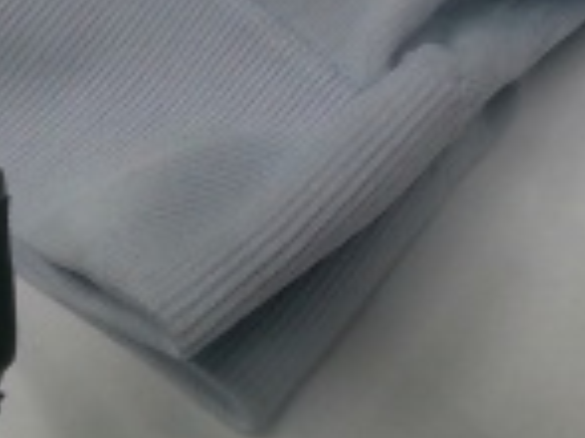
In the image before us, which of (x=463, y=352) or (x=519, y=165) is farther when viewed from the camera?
(x=519, y=165)

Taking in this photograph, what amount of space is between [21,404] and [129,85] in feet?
0.176

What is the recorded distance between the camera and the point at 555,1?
0.503 ft

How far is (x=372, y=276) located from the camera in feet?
0.469

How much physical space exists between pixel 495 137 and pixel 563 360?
0.153 ft

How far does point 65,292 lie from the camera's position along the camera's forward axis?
0.137 metres

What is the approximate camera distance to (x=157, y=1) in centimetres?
14.3

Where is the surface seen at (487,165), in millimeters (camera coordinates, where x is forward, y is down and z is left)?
(160, -10, -36)

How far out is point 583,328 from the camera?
0.456 feet

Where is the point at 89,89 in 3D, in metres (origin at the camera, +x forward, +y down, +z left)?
(0.143, -0.022, 0.034)

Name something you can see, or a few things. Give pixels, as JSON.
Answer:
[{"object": "wide ribbed band", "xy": [236, 73]}]

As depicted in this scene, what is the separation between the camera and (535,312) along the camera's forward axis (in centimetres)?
14.1

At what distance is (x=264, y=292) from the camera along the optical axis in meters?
0.123

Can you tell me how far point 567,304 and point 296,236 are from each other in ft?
0.160

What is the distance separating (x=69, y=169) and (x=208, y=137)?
2.3 cm

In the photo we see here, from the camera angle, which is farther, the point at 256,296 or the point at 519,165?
the point at 519,165

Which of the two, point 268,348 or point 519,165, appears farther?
point 519,165

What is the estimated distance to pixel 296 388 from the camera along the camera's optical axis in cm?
13.5
